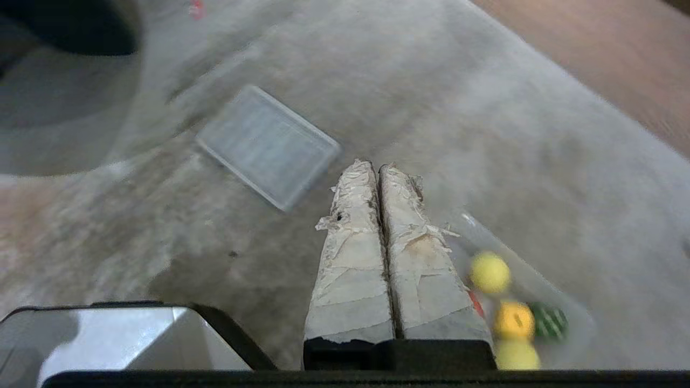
deeper of the green die @ (x=550, y=321) and the spot at (x=19, y=210) - The spot at (x=19, y=210)
the yellow die @ (x=515, y=320) or the spot at (x=77, y=196) in front - The yellow die @ (x=515, y=320)
the ball @ (x=489, y=273) distance from the yellow die @ (x=515, y=320) - 0.082 meters
